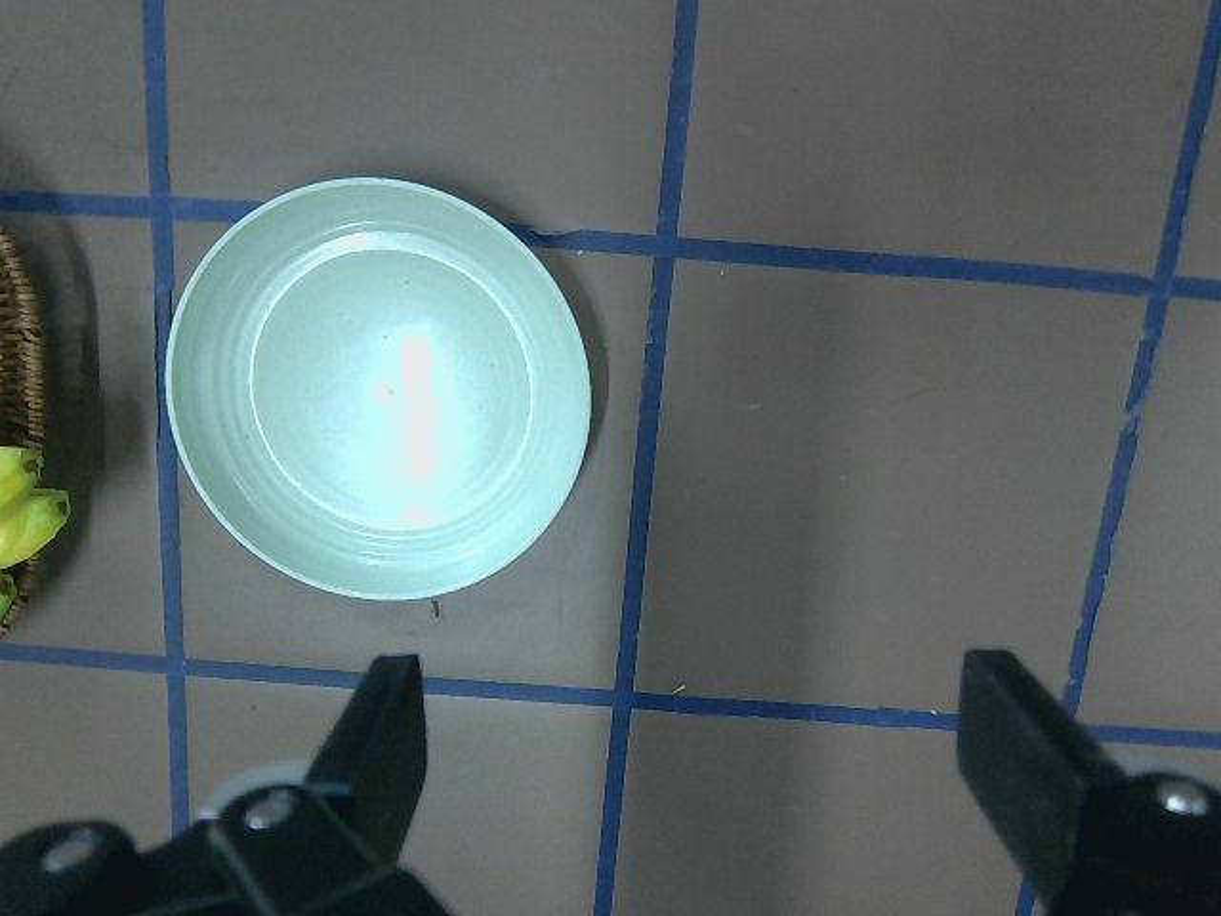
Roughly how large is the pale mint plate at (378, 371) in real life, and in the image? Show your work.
Real span ~ 19.8 cm
Opposite edges: (166, 388), (588, 388)
Apparent span = 588 - 166 = 422 px
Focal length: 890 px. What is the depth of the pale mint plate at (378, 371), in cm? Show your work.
Distance from the camera = focal length * real span / apparent span = 890 * 19.8 / 422 = 41.8 cm
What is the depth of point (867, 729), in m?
0.48
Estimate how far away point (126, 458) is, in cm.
45.0
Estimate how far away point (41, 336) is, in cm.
40.3
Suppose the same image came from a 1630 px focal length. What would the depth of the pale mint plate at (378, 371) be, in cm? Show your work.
Distance from the camera = focal length * real span / apparent span = 1630 * 19.8 / 422 = 76.5 cm
